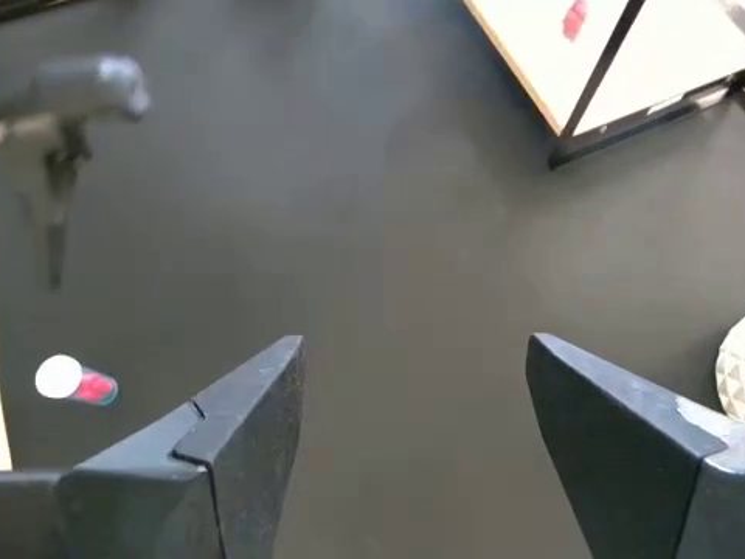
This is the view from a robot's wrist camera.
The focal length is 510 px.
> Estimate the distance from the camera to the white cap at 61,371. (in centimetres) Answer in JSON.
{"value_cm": 33.0}
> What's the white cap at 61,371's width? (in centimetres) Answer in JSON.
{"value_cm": 2.9}
